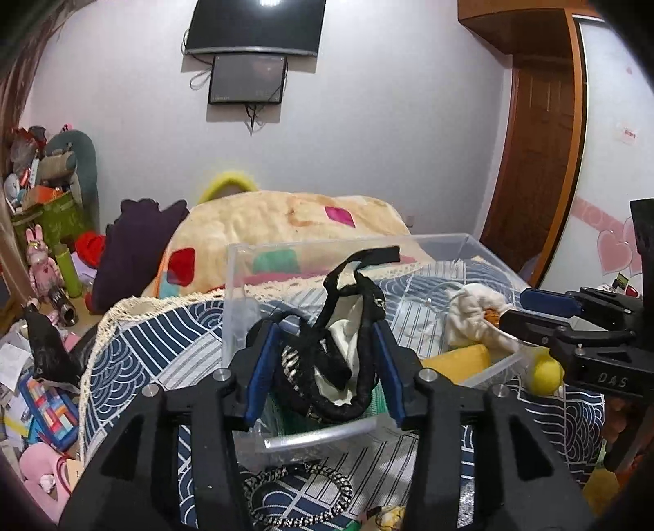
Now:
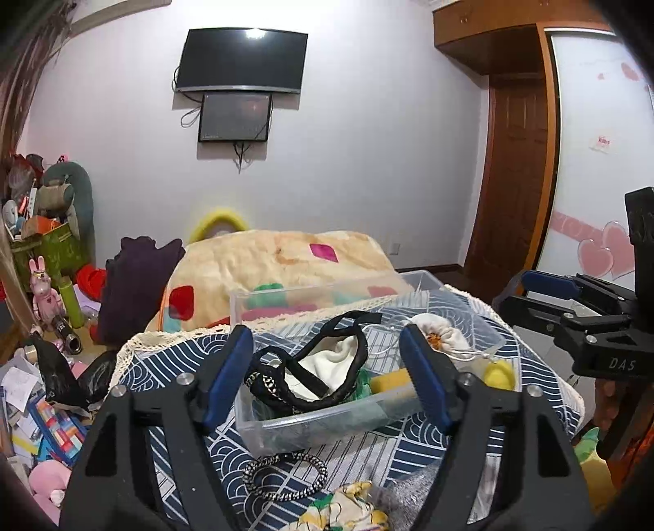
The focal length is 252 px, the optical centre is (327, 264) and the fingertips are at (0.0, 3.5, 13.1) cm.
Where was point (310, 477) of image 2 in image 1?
[328, 497]
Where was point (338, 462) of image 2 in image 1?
[365, 477]
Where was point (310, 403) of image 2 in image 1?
[338, 408]
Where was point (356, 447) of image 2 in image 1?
[388, 457]
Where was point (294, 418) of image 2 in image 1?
[318, 433]
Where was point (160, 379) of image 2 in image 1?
[140, 356]
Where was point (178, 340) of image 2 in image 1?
[167, 307]
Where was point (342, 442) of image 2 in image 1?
[370, 450]
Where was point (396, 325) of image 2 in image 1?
[433, 297]
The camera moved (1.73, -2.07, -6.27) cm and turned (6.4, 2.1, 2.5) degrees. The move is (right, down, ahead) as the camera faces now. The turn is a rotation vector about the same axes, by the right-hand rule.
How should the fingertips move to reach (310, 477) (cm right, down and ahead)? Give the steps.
In image 1: (328, 497)
Lens distortion: too large to triangulate
Estimated depth ≈ 15.2 cm
Right of the camera ≈ -1.4 cm
Down from the camera ≈ 17.7 cm
From the fingertips = (right, down, depth) − fingertips = (-1.4, 17.7, 15.2) − (0.0, 3.5, 13.1) = (-1.4, 14.2, 2.1) cm
If I closed now, would that point be between the fingertips? no
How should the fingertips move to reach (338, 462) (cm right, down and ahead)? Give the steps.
In image 1: (365, 477)
Lens distortion: large, but it has little effect on this depth
With the camera's turn undone = (365, 477) rotated by (-6.4, -2.1, -2.5) degrees = (370, 527)
Disparity in y = 527 − 462 = 65 px
Pixels from centre = 527 − 264 = 263 px
Depth = (focal length × move down − pixels from centre × move ahead) / disparity = (252 × (-2.07) − 263 × (-6.27)) / 65 = (-521.64 − (-1649.01)) / 65 = 1127.37 / 65 = 17.3 cm
Right of the camera ≈ 1.0 cm
Down from the camera ≈ 17.8 cm
From the fingertips = (right, down, depth) − fingertips = (1.0, 17.8, 17.3) − (0.0, 3.5, 13.1) = (1.0, 14.3, 4.2) cm
If I closed now, would that point be between the fingertips? no
